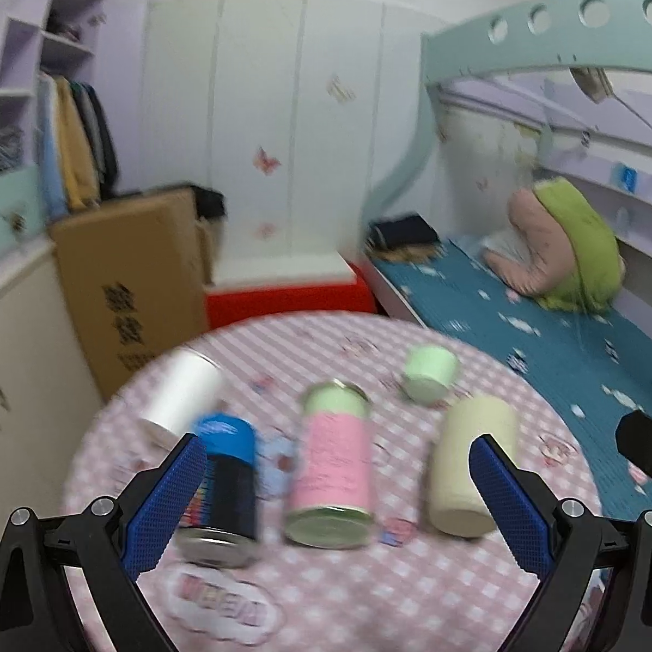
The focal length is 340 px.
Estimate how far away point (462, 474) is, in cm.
22.3
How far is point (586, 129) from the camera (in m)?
1.19
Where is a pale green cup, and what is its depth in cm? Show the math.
Pixel: (432, 366)
Opposite edges: (422, 404), (438, 345)
Apparent size = √((438 - 422)² + (404 - 345)²) = 61 px
True size ≈ 6.8 cm
Depth = focal length · true size / apparent size = 340 · 6.8 / 61 = 37.9 cm
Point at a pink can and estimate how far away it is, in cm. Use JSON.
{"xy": [329, 511], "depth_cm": 19.8}
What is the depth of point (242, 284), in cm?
138.1
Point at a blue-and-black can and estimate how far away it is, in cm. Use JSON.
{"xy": [217, 534], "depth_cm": 17.7}
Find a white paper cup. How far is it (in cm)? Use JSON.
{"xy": [190, 391], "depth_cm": 29.6}
